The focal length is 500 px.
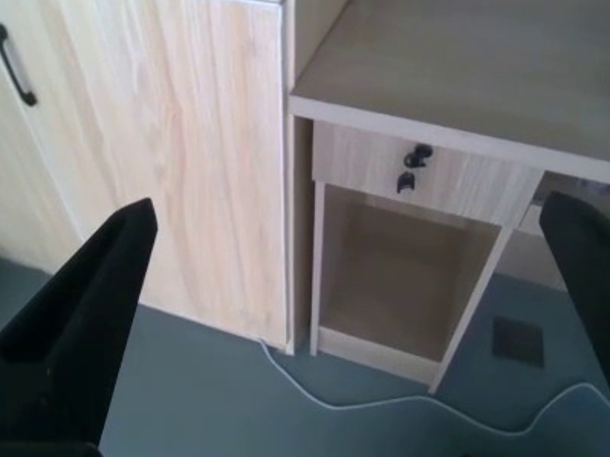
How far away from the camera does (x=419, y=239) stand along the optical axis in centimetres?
109.3

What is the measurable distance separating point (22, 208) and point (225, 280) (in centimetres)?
40.2

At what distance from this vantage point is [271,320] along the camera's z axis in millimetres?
922

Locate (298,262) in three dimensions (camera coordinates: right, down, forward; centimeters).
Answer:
(-1.0, 5.5, 82.3)

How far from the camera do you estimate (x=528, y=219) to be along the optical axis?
618 mm

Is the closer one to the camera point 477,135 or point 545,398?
point 477,135

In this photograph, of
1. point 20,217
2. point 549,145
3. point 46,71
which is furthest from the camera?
point 20,217

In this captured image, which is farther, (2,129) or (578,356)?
(578,356)

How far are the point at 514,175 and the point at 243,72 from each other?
1.078 ft

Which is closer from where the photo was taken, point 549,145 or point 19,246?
point 549,145

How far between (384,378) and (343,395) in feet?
0.30

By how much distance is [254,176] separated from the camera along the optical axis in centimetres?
68.3

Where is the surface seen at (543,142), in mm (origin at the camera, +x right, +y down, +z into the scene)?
(252, -91, 538)

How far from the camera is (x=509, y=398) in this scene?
38.89 inches

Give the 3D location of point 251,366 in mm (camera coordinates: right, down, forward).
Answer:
(-108, 277, 1014)

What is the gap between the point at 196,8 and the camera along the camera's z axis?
538mm

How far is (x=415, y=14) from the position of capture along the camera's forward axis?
708mm

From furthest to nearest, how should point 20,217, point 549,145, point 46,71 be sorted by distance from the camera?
point 20,217, point 46,71, point 549,145

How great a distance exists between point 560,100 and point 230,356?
29.42 inches

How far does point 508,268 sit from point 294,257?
0.59 meters

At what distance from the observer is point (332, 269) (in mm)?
924

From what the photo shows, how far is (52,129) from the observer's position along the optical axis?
73.5 centimetres

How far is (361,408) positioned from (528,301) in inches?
17.82
